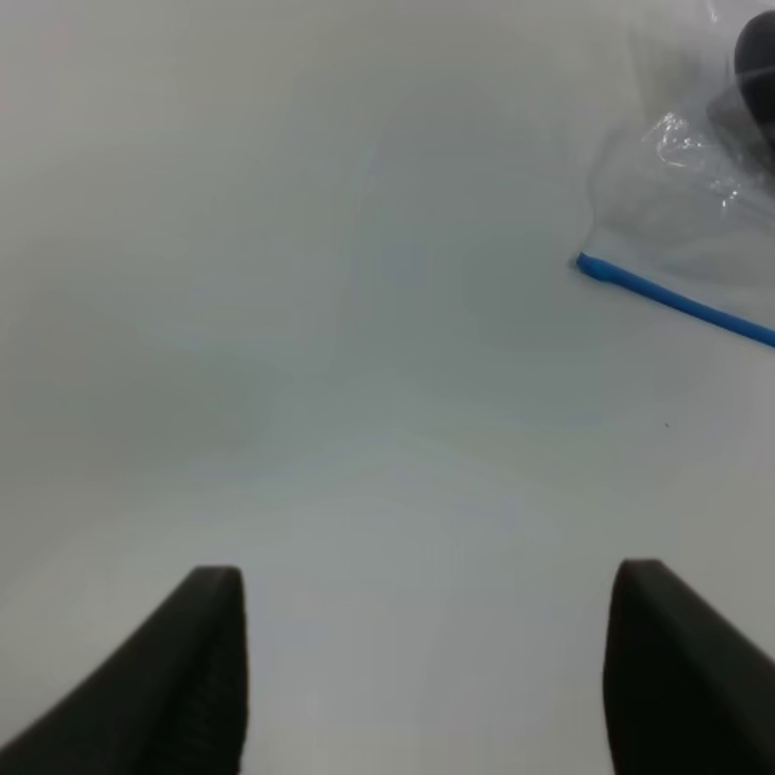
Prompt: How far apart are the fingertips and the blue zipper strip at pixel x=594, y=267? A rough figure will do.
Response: 37 centimetres.

